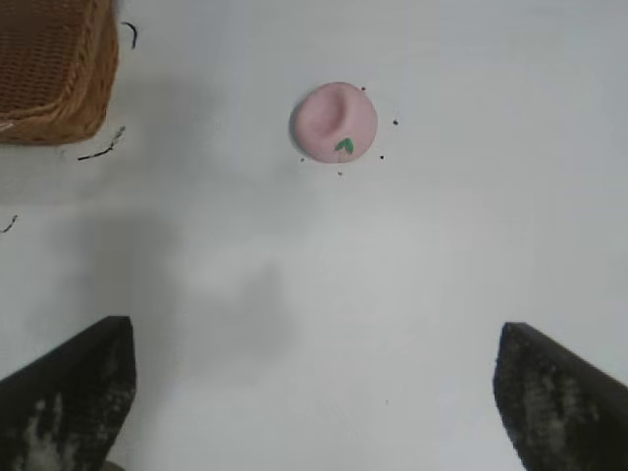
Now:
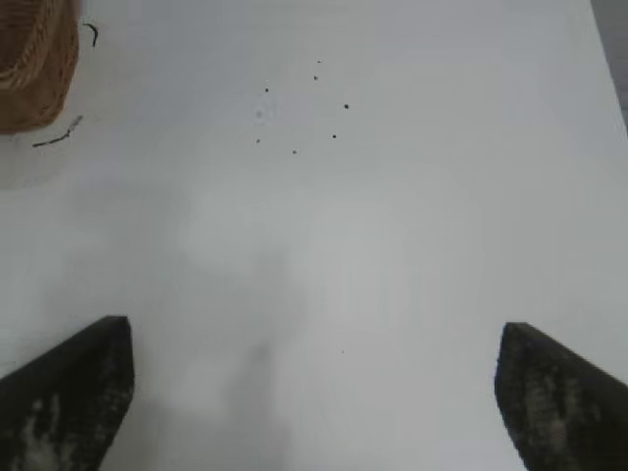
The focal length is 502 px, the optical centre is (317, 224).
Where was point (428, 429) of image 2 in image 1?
out of view
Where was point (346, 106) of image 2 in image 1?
[395, 122]
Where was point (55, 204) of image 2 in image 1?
[102, 223]
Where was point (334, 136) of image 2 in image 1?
[380, 157]
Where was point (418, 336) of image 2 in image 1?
[457, 380]
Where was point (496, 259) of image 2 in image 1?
[541, 302]
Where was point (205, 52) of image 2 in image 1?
[247, 55]
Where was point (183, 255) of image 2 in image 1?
[227, 283]
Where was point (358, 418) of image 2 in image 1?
[394, 460]
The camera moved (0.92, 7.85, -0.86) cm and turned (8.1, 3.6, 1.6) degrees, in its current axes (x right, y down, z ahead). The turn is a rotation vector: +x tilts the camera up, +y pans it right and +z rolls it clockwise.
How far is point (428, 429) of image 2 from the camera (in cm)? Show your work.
In image 1: out of view, so can't triangulate
Estimated depth ≈ 32.1 cm
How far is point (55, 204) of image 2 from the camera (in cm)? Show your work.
In image 1: (102, 223)
Lens distortion: small
Without the rotation = (102, 223) rotated by (-8.1, -3.6, -1.6) degrees = (62, 302)
Disparity in y = 302 − 204 = 98 px
Pixels from centre = 302 − 224 = 78 px
Depth = (focal length × move down − pixels from centre × move ahead) / disparity = (502 × 7.85 − 78 × (-0.86)) / 98 = (3940.7 − (-67.08)) / 98 = 4007.78 / 98 = 40.9 cm
